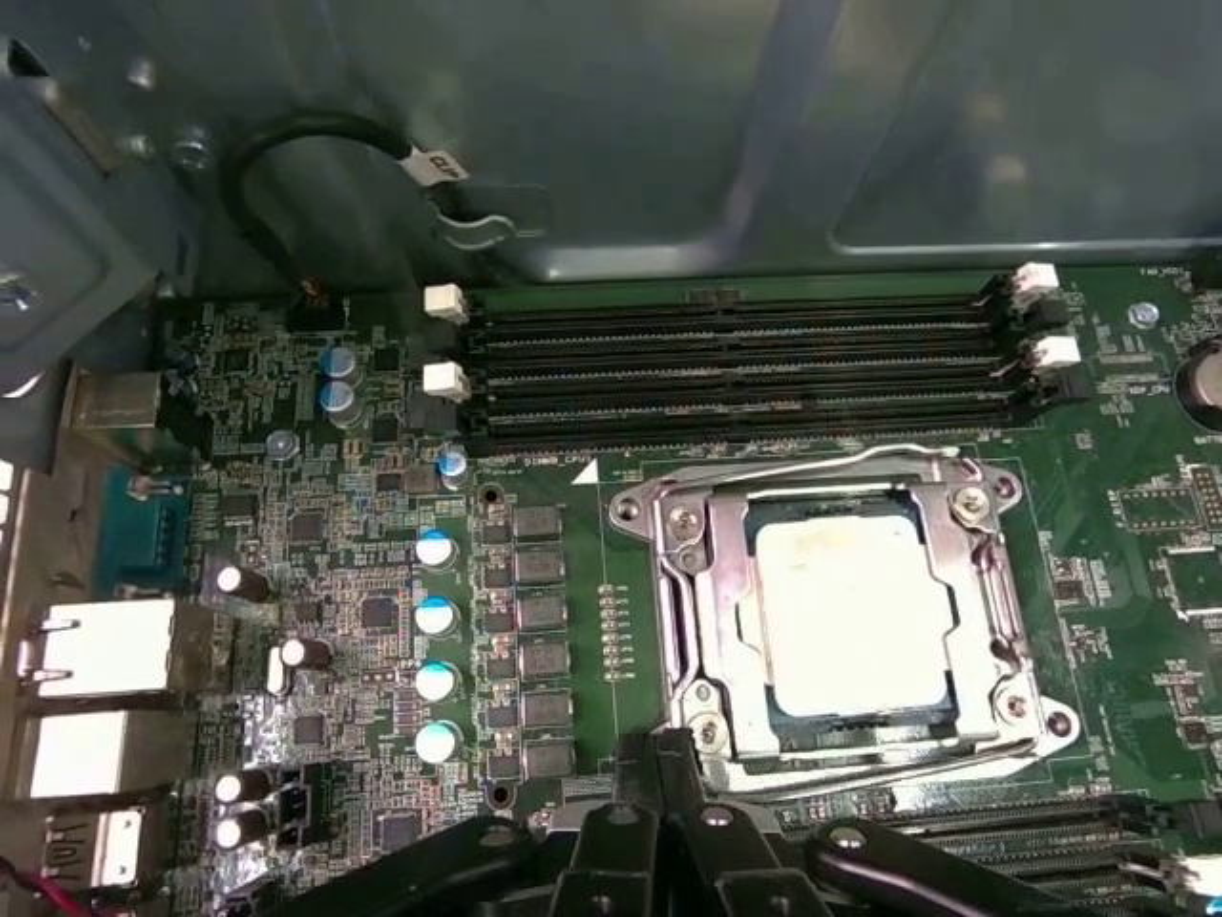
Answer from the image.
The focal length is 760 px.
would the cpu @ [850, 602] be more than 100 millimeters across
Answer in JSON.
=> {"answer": false}
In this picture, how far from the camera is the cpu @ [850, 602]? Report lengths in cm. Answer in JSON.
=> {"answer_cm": 17.1}
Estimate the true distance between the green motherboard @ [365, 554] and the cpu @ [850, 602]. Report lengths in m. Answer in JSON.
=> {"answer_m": 0.112}
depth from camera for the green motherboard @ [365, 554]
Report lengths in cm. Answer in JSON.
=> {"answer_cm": 17.7}
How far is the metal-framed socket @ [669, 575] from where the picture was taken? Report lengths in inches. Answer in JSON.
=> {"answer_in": 6.9}
